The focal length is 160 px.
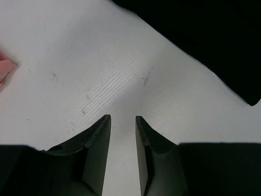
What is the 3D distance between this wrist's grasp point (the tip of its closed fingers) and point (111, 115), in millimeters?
150

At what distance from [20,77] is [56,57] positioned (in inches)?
2.91

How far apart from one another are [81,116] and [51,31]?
161mm

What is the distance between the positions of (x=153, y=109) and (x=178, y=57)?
0.105 meters

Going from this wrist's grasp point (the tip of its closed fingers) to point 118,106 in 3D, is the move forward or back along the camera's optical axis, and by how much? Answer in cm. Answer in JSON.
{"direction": "forward", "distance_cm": 14.6}

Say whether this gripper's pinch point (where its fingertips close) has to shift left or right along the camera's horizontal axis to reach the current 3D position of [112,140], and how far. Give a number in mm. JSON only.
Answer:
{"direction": "left", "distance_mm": 25}

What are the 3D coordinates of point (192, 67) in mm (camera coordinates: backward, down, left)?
(-295, -62, -118)

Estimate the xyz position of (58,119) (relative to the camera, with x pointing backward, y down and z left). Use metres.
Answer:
(-0.294, 0.035, 0.129)

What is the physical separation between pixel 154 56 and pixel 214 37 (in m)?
0.114

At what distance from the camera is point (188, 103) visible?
0.300 meters

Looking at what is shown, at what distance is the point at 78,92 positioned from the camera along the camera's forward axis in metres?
0.291

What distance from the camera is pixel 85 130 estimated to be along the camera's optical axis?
10.4 centimetres

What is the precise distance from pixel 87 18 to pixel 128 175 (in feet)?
0.985

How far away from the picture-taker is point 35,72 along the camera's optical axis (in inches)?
11.24

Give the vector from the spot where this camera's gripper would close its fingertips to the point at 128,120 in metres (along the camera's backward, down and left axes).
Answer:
(-0.149, 0.021, -0.005)

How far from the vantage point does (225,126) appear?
12.01 inches

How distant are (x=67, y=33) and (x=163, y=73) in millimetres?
187

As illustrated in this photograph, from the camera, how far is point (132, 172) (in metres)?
0.306

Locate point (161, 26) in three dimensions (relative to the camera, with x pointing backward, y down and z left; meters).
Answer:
(-0.282, -0.132, -0.058)

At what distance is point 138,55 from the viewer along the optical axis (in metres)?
0.290

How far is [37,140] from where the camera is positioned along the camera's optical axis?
0.296 meters

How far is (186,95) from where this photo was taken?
0.298 m
